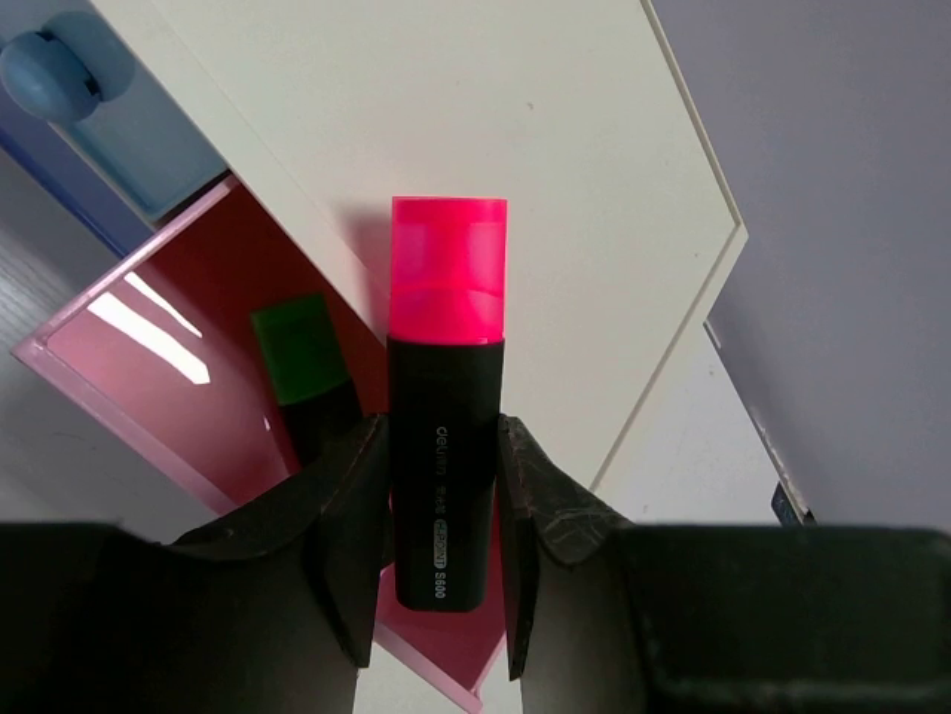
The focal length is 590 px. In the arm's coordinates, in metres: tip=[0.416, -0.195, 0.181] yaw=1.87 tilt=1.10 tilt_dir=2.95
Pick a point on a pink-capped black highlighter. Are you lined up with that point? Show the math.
Pink-capped black highlighter: at (448, 290)
Going straight down, the gripper lands at: (320, 415)
Offset right in the picture ≈ -0.014 m, after correcting for the viewing angle (in raw pixels, the point is right of the landing spot)
Offset up in the picture ≈ 0.032 m
Picture right, in the arm's axes = (cos(yaw), sin(yaw)) = (cos(1.87), sin(1.87)) = (-0.295, 0.956)
Picture up, in the arm's axes = (-sin(yaw), cos(yaw)) = (-0.956, -0.295)
Move = offset right × picture right + offset up × picture up = -0.014 × (-0.295, 0.956) + 0.032 × (-0.956, -0.295) = (-0.026, -0.023) m
New position = tip + move = (0.416, -0.195) + (-0.026, -0.023) = (0.390, -0.218) m
Distance to move = √((-0.026)² + (-0.023)²) = 0.035 m
Lined up (within 0.02 m)? 0.035 ≥ 0.02, so no
